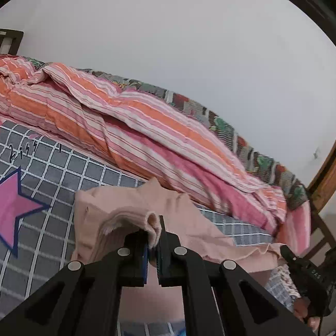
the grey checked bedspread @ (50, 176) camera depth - 0.261 meters
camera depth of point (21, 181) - 0.208 meters
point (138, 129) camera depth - 0.363 meters
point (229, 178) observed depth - 0.461 meters
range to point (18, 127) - 0.237 meters
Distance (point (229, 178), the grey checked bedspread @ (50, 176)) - 0.473 meters
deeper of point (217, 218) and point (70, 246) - Point (217, 218)
